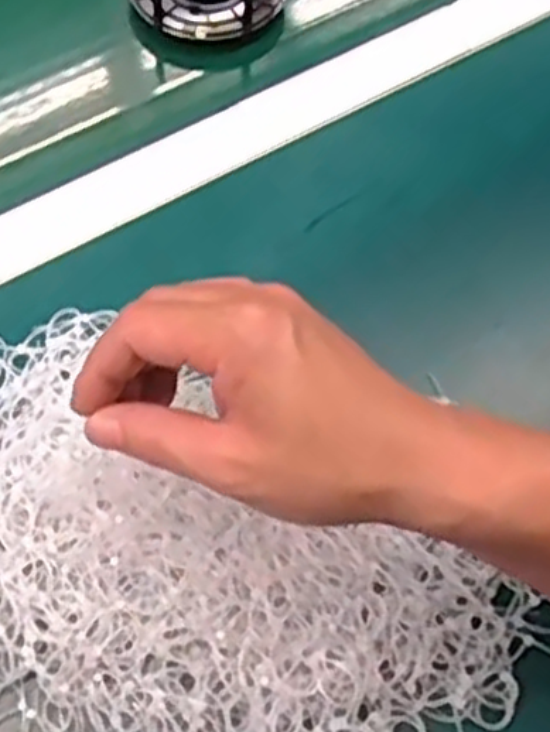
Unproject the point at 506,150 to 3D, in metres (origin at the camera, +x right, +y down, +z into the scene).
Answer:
(0.143, -0.135, 0.606)

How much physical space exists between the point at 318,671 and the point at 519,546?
0.367ft

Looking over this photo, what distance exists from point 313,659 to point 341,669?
0.47 inches

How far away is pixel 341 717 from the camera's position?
1.389 feet

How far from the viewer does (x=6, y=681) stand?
0.42 metres

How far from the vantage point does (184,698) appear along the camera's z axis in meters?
0.42

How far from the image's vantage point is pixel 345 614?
0.43 metres

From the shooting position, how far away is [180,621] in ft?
1.39

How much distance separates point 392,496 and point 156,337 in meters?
0.10

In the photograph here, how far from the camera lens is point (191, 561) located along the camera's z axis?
0.43 metres

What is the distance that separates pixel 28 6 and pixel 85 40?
0.08 m

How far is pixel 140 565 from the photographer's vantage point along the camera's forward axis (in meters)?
0.43

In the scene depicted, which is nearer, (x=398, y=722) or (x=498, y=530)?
(x=498, y=530)

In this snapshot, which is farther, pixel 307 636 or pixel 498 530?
pixel 307 636

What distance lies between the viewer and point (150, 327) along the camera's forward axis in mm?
342

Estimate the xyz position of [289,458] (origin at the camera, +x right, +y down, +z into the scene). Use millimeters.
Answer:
(4, 30, 337)

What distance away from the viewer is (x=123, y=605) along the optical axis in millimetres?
423

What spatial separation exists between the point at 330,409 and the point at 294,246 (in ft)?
0.72

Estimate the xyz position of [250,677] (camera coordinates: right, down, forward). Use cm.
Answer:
(-1.2, 12.7, 42.2)

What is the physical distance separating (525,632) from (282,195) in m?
0.25
